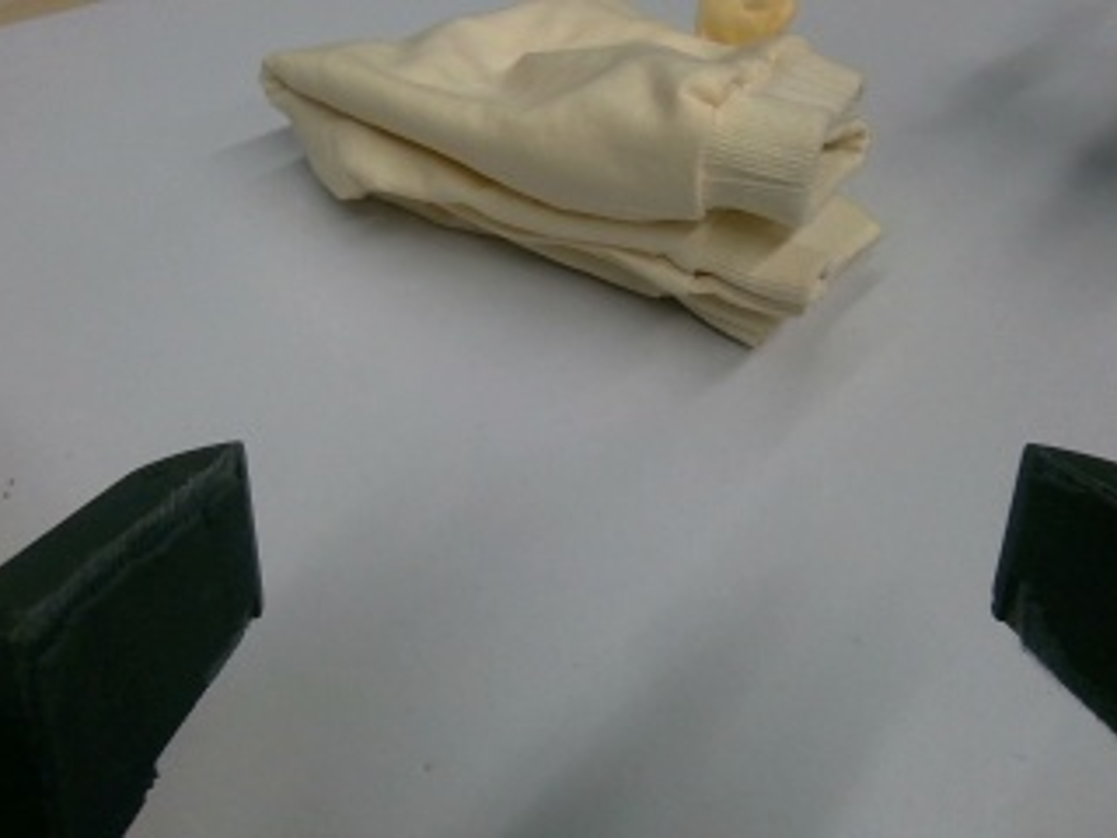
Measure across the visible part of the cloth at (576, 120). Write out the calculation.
Actual size ~ 19.6 cm
Edge pixels: (358, 42), (873, 227)
Apparent size = sqrt((873 - 358)**2 + (227 - 42)**2) = 547 px
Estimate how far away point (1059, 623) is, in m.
0.081
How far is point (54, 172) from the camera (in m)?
0.276
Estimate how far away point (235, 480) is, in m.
0.083
